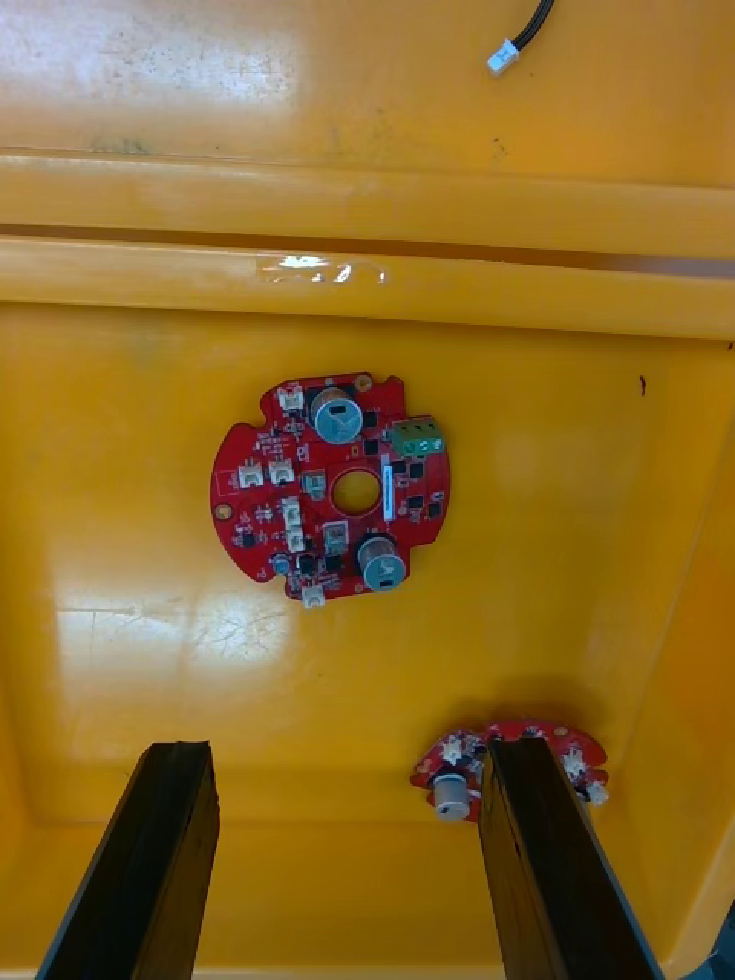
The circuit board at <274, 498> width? 9.1 cm.
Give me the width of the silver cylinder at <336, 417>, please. 1.7 cm.
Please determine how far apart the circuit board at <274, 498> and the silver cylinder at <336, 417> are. 4.4 cm.
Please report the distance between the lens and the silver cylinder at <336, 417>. 19.8 cm.
